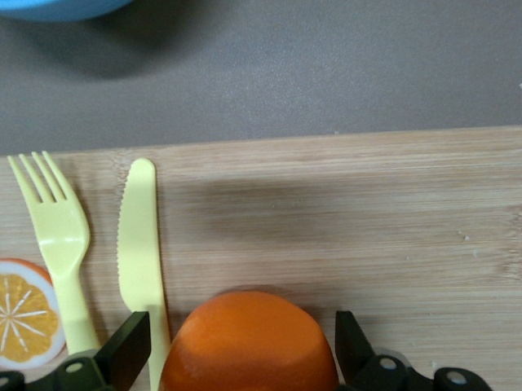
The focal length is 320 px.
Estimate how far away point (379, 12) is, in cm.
14.3
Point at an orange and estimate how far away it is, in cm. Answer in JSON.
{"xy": [245, 341], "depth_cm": 11.7}
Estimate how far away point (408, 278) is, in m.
0.15
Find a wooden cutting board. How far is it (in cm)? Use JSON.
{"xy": [394, 228], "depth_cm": 14.5}
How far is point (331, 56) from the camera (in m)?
0.15
